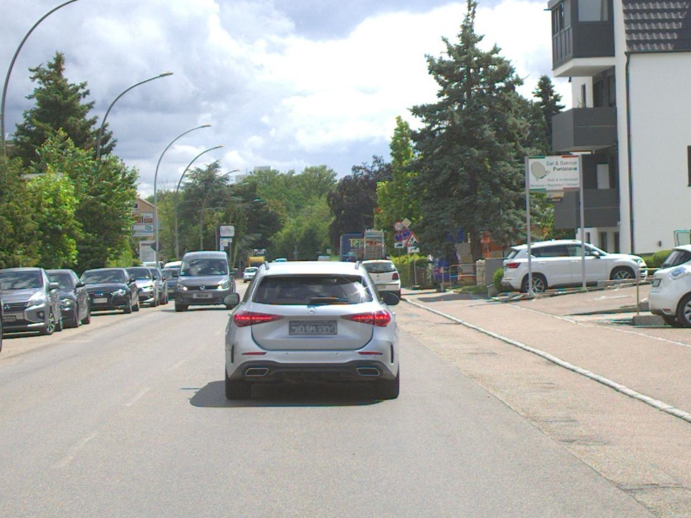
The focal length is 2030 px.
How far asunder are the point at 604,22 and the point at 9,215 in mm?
22220

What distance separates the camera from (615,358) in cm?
2753

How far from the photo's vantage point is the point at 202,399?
69.6 ft

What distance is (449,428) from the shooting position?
17.6 m

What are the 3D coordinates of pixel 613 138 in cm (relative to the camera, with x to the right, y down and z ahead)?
(924, -413, 6997)

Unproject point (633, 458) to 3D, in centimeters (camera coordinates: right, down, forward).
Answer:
(210, 145, 1477)

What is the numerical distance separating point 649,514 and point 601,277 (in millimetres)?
48440

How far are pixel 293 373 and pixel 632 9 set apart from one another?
170 ft

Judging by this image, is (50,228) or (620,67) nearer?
(50,228)

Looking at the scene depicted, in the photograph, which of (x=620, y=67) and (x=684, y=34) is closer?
(x=684, y=34)

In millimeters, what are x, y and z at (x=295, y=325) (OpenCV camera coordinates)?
(-495, 652, 19902)

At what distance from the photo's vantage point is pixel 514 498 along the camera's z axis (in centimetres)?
1238

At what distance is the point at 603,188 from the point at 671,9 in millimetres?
11158

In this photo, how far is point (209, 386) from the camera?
75.7 feet

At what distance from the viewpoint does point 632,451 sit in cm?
1528

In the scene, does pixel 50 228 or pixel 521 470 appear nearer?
pixel 521 470

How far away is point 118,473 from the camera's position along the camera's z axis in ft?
45.9

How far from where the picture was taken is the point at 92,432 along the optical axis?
1724 cm

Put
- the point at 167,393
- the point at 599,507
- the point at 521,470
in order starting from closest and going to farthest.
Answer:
the point at 599,507
the point at 521,470
the point at 167,393

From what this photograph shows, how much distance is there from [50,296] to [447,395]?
2256 centimetres

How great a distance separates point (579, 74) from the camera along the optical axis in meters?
74.6

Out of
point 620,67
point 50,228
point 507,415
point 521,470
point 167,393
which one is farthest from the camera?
point 620,67

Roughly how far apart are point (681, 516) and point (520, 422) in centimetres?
633
